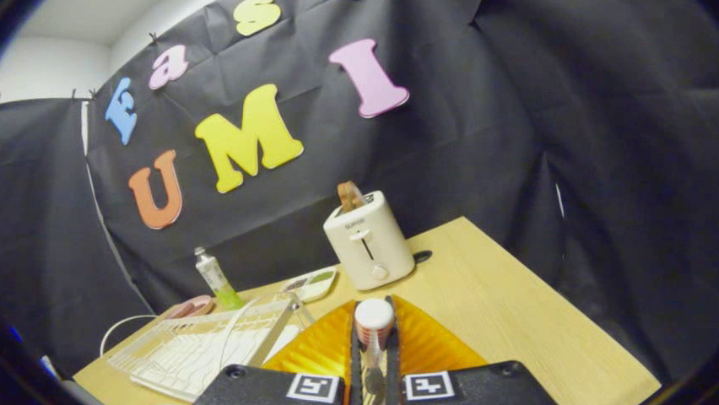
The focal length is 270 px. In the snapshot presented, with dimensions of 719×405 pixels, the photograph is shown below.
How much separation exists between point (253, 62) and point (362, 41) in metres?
0.395

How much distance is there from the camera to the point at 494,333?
0.736 ft

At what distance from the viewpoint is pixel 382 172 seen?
785mm

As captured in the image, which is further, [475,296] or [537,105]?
[537,105]

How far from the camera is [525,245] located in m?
0.746

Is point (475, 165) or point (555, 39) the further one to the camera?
point (475, 165)

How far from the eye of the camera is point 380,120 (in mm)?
768

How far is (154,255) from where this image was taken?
0.879m

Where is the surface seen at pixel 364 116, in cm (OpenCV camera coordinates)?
(1.4, -29.3, 76.8)

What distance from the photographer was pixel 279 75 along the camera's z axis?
0.794 meters

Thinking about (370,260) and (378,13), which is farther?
(378,13)

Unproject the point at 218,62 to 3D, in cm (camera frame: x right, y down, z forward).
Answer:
(-55.0, -60.1, 80.0)

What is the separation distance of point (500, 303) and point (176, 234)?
3.466ft

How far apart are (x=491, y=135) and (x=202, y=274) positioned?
915 millimetres

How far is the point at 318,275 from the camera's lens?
651 mm

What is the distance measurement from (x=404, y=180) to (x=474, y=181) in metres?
0.211

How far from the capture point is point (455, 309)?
0.306m

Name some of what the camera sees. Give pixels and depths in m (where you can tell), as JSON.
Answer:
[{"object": "green-based bottle", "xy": [215, 278], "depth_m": 0.588}, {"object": "orange ribbed plate", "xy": [430, 342], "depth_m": 0.090}, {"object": "spoon", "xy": [375, 382]}, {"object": "white dish rack", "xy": [199, 351], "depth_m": 0.375}]
